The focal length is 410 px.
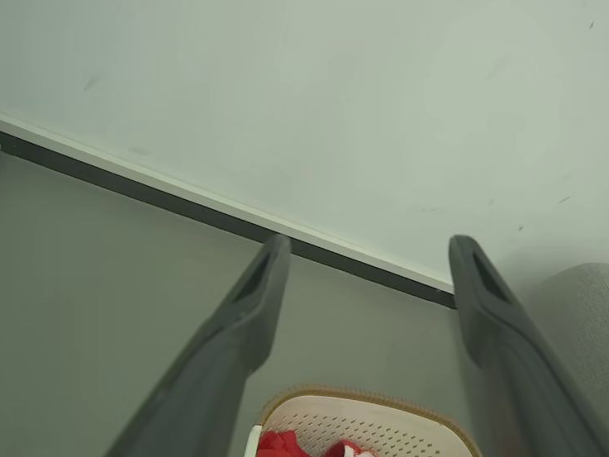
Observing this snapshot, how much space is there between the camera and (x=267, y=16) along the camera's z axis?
584mm

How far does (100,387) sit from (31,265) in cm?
21.7

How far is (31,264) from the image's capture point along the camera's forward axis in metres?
0.626

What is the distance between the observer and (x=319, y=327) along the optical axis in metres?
0.726

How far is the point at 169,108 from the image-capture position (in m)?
0.685

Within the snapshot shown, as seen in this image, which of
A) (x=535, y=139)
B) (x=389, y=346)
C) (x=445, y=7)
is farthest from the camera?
(x=389, y=346)

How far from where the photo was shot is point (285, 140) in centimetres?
69.2

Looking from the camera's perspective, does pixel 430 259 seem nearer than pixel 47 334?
No

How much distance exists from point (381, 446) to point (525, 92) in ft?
1.888

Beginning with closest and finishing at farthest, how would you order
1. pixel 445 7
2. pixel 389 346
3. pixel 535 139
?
pixel 445 7, pixel 535 139, pixel 389 346

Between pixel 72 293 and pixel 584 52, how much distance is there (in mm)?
831

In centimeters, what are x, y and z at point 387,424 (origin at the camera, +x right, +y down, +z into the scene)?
(10.9, 25.7, 50.7)

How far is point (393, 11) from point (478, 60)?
0.146 meters

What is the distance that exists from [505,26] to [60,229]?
2.444ft

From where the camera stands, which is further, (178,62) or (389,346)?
(389,346)

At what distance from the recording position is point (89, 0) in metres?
0.602

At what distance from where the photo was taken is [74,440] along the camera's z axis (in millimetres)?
483

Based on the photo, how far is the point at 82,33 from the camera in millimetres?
631

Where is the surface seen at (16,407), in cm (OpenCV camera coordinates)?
(-32.4, 20.3, 48.9)

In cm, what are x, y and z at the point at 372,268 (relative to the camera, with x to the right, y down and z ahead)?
(14.6, 8.4, 83.7)

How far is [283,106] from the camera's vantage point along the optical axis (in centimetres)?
65.8

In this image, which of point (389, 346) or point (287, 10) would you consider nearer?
point (287, 10)

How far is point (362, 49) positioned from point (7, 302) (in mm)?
595
